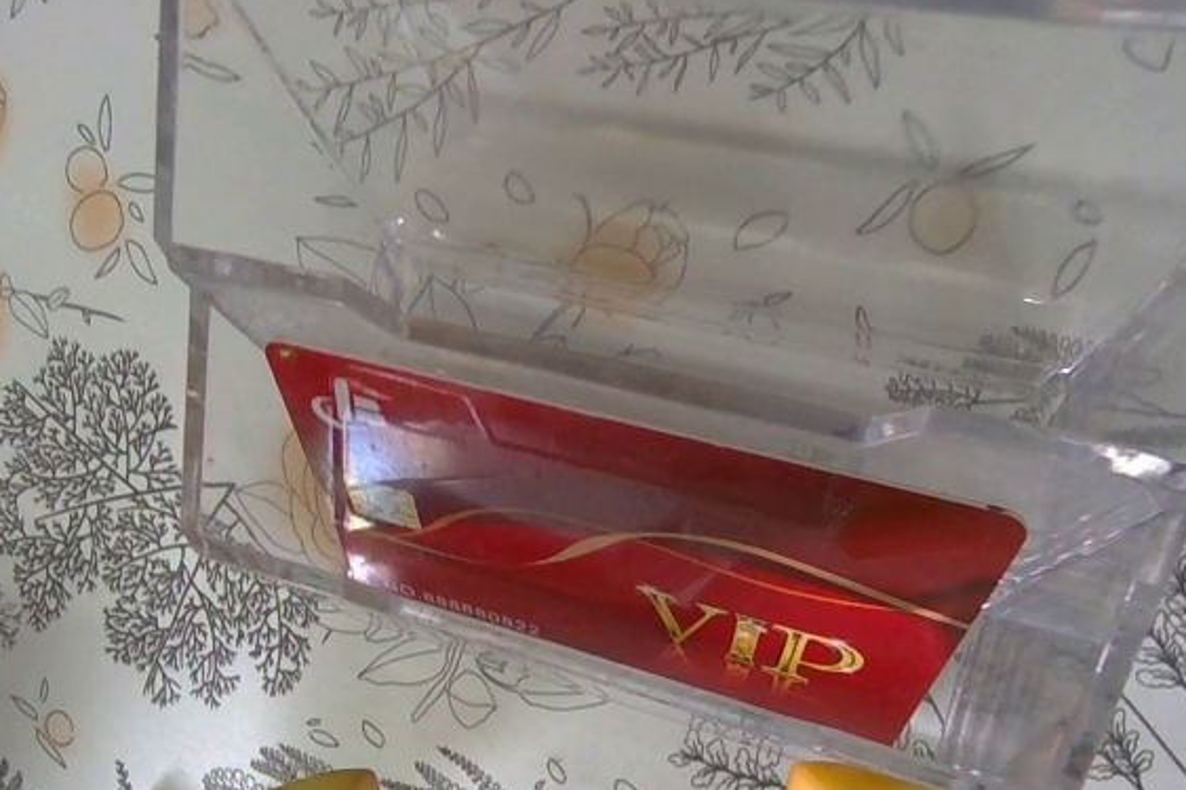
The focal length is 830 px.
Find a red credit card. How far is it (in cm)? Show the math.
Position in the image: (801, 590)
Opposite edges: (321, 481), (963, 631)
Size in pixels = sqrt((963 - 321)^2 + (631 - 481)^2) = 659 px
Actual size ≈ 7.8 cm
Distance = focal length * actual size / size in pixels = 830 * 7.8 / 659 = 9.8 cm
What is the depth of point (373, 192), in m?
0.142
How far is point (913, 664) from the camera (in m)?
0.091
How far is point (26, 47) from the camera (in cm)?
16.0
